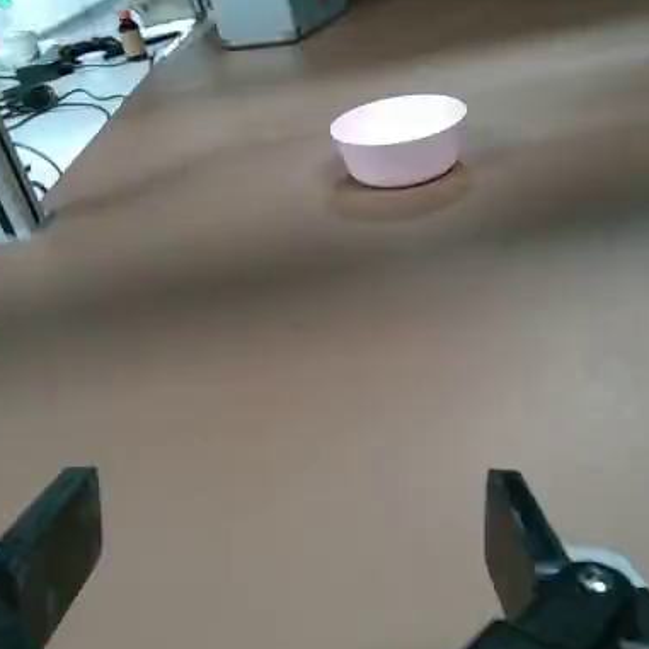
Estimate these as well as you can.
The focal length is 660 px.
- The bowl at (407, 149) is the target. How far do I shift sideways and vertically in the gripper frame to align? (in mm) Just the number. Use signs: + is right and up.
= 62, 95
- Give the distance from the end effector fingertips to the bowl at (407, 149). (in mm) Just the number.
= 412
